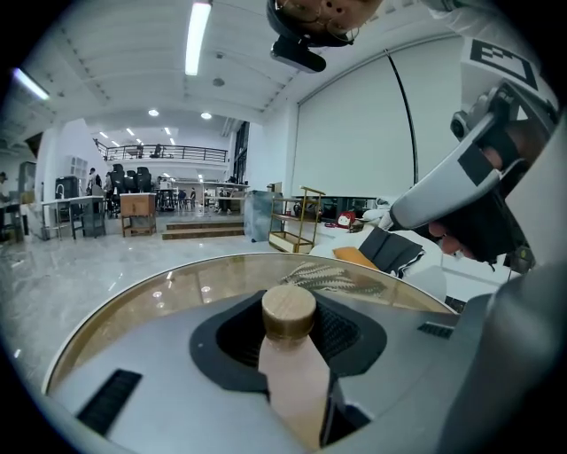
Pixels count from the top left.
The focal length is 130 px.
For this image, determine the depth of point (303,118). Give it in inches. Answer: Roughly 74.6 inches.
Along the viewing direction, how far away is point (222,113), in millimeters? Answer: Roughly 2262 millimeters.
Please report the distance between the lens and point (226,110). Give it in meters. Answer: Roughly 2.250 meters.
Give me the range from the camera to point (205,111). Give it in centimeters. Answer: Roughly 207.2 centimeters.
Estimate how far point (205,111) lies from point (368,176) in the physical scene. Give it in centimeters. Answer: Roughly 329.9 centimeters.
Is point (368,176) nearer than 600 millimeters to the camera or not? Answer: No.
